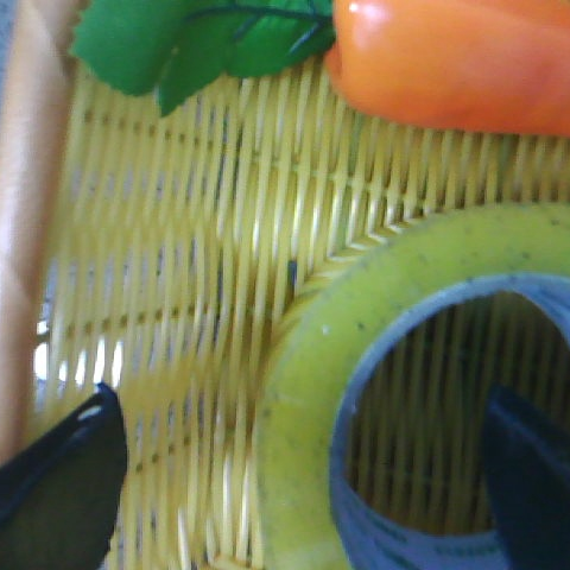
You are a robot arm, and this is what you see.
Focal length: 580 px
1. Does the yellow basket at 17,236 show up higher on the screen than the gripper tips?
Yes.
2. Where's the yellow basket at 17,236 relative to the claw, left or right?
left
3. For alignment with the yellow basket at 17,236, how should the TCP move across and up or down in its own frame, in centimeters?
You'd move 5.5 cm to the left and 3.8 cm up.
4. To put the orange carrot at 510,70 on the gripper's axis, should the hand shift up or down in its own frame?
In the gripper's own frame, pointing straight at the orange carrot at 510,70 requires the gripper to move up.
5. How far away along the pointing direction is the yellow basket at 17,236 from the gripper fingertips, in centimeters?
1.0 cm in the pointing direction.
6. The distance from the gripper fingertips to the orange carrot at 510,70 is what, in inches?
3.8 in away.
